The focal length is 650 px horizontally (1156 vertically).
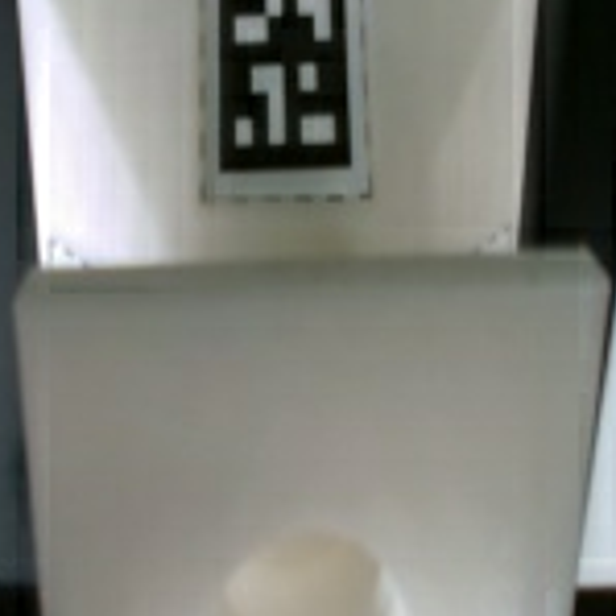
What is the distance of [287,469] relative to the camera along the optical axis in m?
0.076

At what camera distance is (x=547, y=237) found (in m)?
0.134

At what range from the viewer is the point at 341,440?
0.249 feet

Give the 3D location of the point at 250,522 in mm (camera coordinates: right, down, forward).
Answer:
(-7, 14, 77)

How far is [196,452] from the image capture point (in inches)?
2.95

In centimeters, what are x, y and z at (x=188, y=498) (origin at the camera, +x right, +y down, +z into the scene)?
(-1.4, 1.3, 7.6)

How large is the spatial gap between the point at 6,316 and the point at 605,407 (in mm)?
123

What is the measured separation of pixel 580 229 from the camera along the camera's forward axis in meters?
0.135

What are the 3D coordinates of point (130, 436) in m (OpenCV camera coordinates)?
(-0.020, 0.008, 0.074)

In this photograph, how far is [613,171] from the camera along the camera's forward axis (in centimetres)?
13.3

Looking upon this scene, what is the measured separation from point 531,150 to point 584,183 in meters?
0.012

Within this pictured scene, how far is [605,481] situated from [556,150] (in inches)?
1.70

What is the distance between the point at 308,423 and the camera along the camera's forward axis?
0.075 metres

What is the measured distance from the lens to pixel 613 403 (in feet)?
0.468

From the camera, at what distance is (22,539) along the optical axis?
0.135 m
